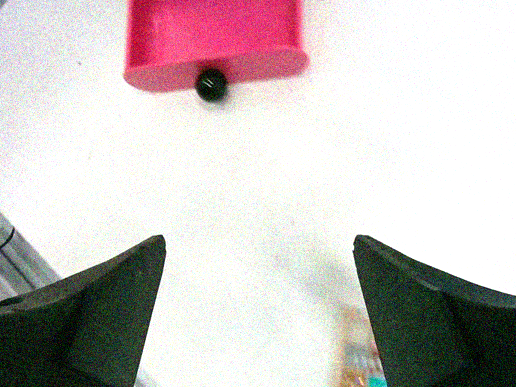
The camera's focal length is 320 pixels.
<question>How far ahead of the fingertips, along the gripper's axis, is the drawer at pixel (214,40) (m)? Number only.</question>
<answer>0.253</answer>
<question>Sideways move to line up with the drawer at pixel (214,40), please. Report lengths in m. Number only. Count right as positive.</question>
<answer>-0.045</answer>
